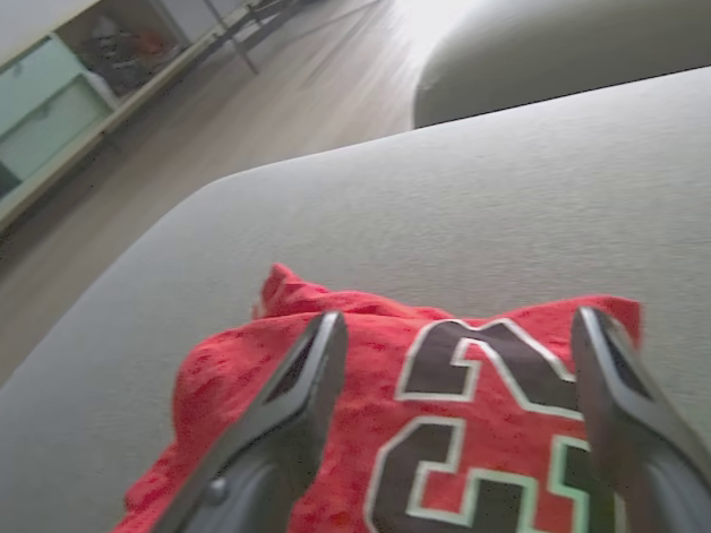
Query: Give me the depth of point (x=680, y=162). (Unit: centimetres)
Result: 26.5 cm
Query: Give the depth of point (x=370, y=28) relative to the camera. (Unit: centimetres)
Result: 212.8 cm
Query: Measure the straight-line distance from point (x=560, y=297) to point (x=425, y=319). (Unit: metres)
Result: 0.062 m
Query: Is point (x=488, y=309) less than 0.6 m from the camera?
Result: yes
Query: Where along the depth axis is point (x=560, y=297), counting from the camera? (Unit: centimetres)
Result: 24.4 cm
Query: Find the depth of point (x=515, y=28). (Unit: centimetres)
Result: 56.6 cm
